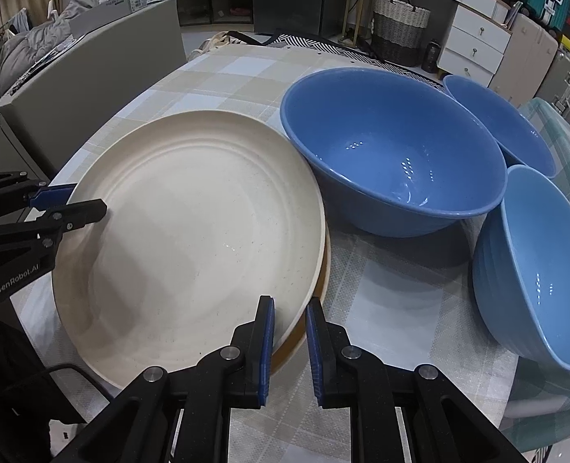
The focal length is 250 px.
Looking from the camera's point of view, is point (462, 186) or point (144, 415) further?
point (462, 186)

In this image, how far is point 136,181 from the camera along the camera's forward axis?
0.180 m

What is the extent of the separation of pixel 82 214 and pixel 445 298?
28.9 cm

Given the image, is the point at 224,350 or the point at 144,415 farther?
the point at 224,350

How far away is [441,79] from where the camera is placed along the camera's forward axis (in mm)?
1146

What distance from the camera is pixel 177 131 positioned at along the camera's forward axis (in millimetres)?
183

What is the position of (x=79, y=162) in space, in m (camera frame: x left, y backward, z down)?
(0.288, -0.256, -0.101)

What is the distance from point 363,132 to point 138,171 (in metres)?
0.203

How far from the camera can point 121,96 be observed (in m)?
0.404

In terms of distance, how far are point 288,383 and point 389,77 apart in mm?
266

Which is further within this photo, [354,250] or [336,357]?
[354,250]

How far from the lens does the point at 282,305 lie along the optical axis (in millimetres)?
127

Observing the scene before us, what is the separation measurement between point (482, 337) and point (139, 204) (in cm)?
30.4

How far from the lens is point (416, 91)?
185mm

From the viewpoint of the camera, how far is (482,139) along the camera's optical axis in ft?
0.471

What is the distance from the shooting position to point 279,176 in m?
0.167

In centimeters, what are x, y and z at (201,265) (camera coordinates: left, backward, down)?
(5.4, -15.6, 2.2)
